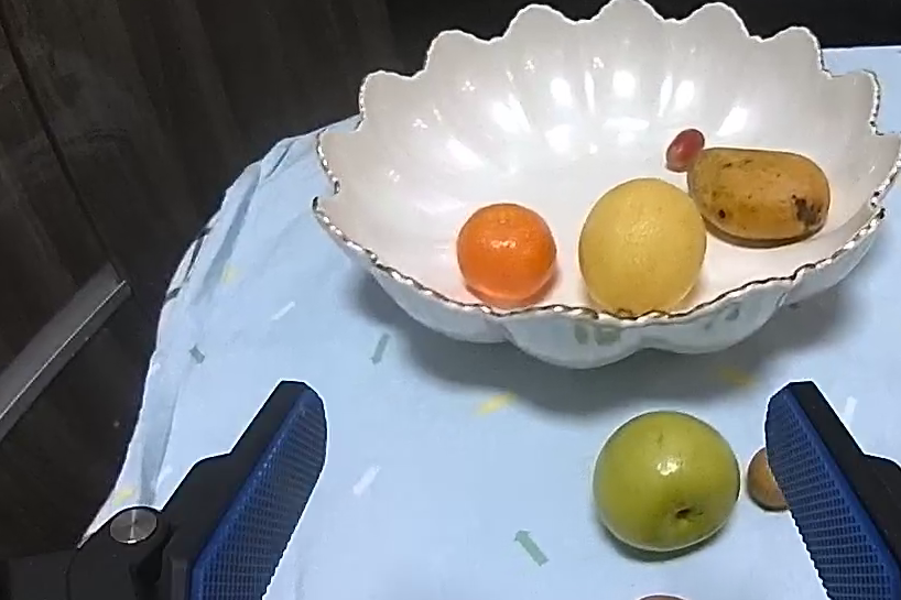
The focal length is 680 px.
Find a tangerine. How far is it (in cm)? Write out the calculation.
Location: (507, 249)
Edge pixels: (456, 254), (555, 254)
Size in pixels = 555 - 456 = 99 px
Actual size ≈ 4.4 cm
Distance = focal length · actual size / size in pixels = 680 · 4.4 / 99 = 30.2 cm
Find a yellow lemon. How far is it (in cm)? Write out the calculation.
Location: (641, 249)
Edge pixels: (579, 247), (705, 247)
Size in pixels = 705 - 579 = 126 px
Actual size ≈ 5.2 cm
Distance = focal length · actual size / size in pixels = 680 · 5.2 / 126 = 28.1 cm
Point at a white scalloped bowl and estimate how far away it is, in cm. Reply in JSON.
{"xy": [543, 115], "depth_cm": 41.7}
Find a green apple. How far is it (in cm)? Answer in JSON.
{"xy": [665, 472], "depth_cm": 19.3}
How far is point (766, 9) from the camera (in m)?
0.575
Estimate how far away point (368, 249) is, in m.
0.266
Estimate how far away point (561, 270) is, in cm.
32.3
